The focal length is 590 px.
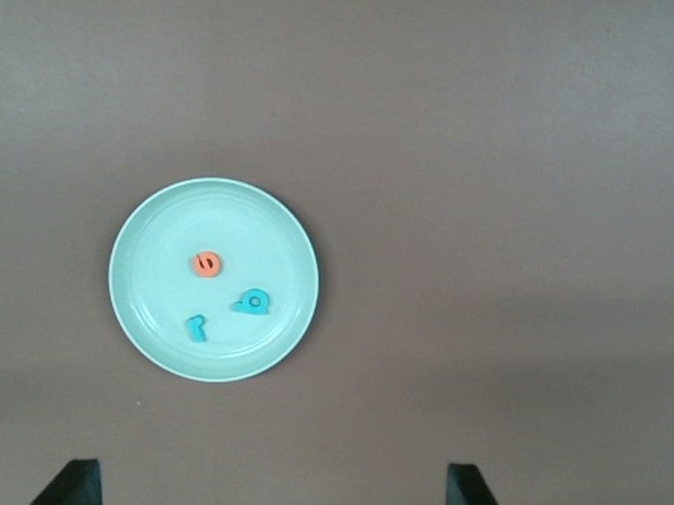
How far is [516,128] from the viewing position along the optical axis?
1.873 feet

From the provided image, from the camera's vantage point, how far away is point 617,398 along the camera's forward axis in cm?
61.5

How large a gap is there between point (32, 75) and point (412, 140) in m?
0.364

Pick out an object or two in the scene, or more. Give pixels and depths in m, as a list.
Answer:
- mint-green plate [149,314]: 0.573 m

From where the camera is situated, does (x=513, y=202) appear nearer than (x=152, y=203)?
No

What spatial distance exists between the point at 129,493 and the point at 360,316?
31.1 centimetres

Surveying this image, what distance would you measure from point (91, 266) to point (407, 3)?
15.51 inches

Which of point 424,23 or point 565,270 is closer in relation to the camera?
point 424,23

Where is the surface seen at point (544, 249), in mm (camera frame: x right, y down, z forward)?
(205, -3, 590)

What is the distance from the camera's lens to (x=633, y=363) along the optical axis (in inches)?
24.04

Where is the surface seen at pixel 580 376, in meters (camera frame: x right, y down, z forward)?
(0.251, 0.129, 0.610)

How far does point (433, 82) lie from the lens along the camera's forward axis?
0.561m

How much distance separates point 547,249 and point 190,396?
39.0 cm

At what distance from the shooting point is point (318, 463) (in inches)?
24.13

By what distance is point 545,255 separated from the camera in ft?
1.937

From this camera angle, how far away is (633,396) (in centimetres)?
61.6

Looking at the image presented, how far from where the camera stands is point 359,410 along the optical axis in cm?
60.6
